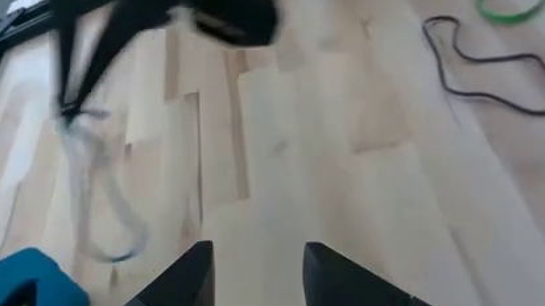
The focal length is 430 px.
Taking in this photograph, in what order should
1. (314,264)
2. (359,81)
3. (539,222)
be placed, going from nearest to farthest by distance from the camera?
(314,264)
(539,222)
(359,81)

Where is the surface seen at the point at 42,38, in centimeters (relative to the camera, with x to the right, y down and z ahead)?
(-36.7, -18.4, 65.7)

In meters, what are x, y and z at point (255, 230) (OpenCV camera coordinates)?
(-0.014, 0.060, 0.330)

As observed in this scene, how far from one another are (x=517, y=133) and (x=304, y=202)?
154mm

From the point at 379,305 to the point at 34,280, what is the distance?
12.84 inches

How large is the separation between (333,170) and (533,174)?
13.0 centimetres

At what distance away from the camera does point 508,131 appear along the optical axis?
1.050 ft

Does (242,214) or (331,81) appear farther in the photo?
(331,81)

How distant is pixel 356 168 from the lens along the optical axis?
1.109 feet

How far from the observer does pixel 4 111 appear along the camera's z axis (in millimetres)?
566

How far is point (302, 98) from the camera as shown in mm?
401

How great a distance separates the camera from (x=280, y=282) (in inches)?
11.74

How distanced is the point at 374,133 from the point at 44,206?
33.4cm

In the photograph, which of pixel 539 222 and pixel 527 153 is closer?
pixel 539 222

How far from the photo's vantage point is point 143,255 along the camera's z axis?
34.7cm

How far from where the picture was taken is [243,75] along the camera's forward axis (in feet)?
1.470

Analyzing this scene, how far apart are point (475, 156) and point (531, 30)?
128 mm

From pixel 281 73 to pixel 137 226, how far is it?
0.663ft

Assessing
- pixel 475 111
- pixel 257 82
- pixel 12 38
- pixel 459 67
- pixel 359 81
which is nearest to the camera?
pixel 475 111

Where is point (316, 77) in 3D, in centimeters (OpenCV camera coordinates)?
(3.9, -7.0, 41.4)

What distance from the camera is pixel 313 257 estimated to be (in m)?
0.099

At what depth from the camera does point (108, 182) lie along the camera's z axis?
41.4 centimetres

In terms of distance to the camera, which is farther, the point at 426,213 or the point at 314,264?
the point at 426,213
